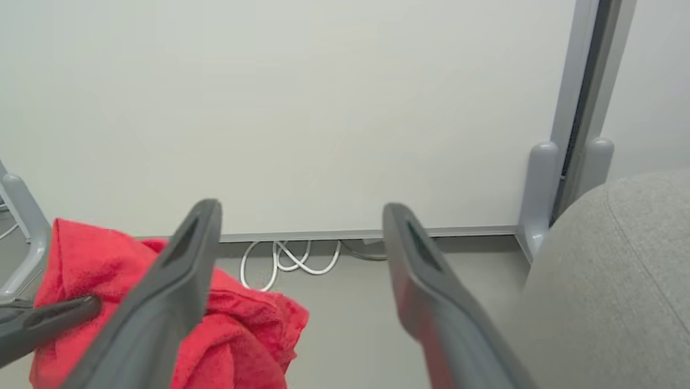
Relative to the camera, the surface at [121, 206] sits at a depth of 75.2 centimeters.
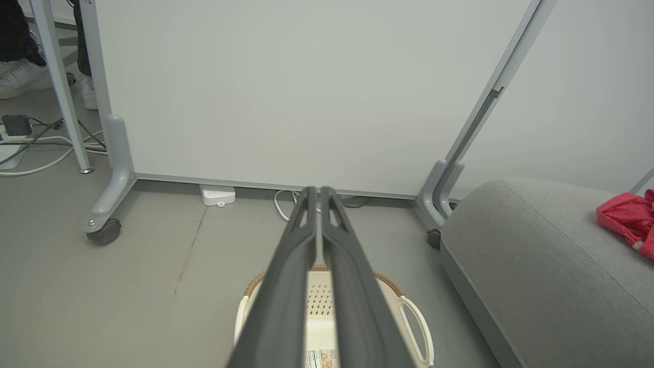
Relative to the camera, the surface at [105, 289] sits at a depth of 49.0 centimeters.
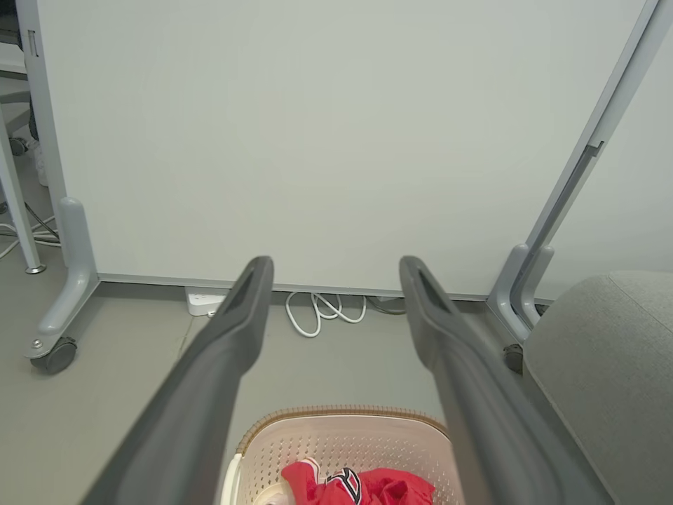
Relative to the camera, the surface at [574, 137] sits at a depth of 66.8 centimeters.
